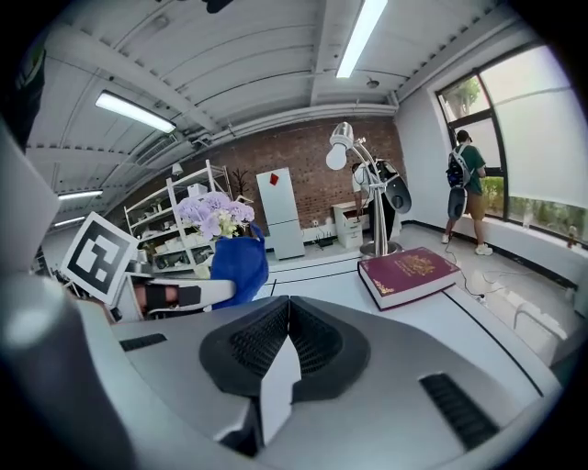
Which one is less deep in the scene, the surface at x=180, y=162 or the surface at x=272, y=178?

That's the surface at x=272, y=178.

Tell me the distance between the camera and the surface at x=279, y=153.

About 8.2 feet.

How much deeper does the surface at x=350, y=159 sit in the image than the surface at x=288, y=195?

Roughly 1.2 feet farther from the camera.

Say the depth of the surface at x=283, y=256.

Roughly 7.7 feet from the viewpoint.

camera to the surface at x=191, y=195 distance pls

Approximately 7.2 feet.

